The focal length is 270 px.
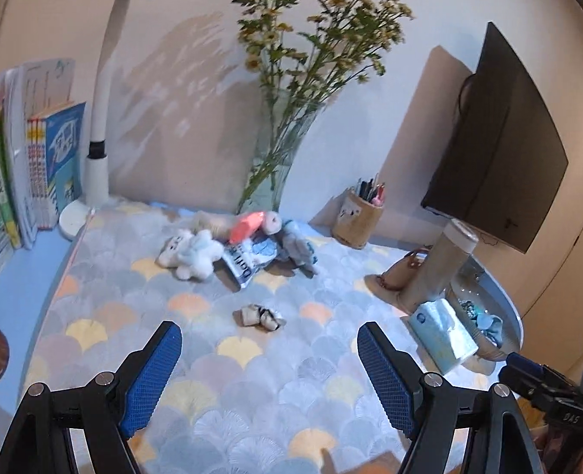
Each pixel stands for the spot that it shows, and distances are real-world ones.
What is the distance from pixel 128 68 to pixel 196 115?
0.553 feet

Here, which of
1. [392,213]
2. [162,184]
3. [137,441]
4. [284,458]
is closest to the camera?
[137,441]

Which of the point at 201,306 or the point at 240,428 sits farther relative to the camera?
the point at 201,306

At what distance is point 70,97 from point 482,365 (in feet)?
3.111

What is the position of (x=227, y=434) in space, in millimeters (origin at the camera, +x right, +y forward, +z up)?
(-59, 203, -194)

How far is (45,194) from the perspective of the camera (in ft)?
0.958

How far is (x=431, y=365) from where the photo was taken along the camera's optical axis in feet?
1.204

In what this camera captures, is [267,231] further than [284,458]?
Yes

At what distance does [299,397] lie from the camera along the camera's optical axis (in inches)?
10.48

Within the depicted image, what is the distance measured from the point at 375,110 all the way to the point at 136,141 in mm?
500

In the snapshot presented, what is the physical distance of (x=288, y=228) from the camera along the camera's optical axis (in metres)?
0.425

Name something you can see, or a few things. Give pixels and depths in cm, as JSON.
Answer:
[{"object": "white plush", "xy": [192, 253], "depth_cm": 35.1}, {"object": "flat blue-white pouch", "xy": [251, 259], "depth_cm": 38.7}, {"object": "grey-blue plush", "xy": [300, 251], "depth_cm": 41.1}, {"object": "tissue pack", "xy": [440, 336], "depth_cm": 37.5}]

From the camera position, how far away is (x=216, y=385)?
0.245 metres

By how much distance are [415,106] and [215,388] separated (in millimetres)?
670

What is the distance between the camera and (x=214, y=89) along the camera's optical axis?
1.376 ft

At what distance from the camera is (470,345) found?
14.34 inches

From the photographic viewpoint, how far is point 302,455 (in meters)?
0.205

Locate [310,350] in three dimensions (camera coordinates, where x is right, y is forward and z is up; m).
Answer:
(0.027, 0.330, -0.150)
